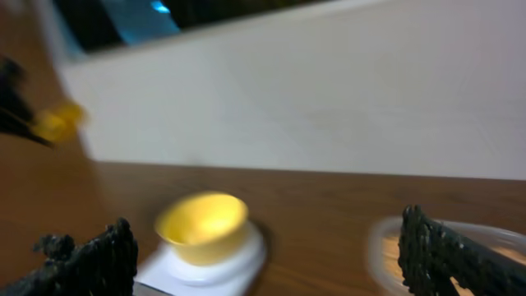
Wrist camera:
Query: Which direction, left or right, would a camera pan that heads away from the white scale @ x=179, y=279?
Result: Right.
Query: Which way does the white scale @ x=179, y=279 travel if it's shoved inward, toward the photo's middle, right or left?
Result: Right.
